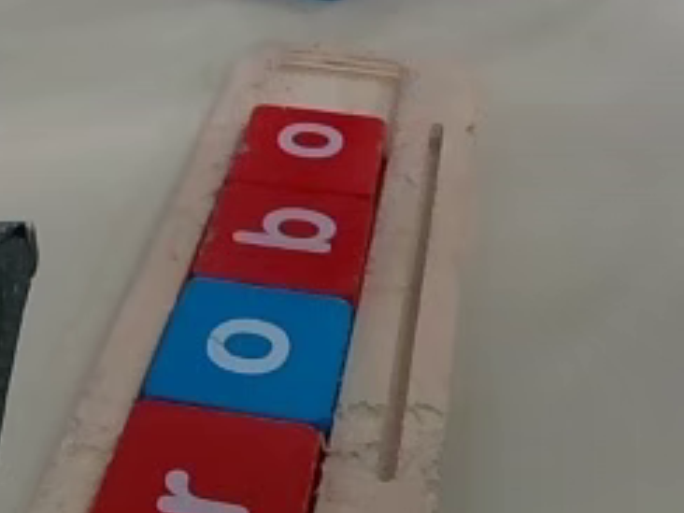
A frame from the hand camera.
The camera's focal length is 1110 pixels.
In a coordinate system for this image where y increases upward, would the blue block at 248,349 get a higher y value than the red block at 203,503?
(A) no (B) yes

B

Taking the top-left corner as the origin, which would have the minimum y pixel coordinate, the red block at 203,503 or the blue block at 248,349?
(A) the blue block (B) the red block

A

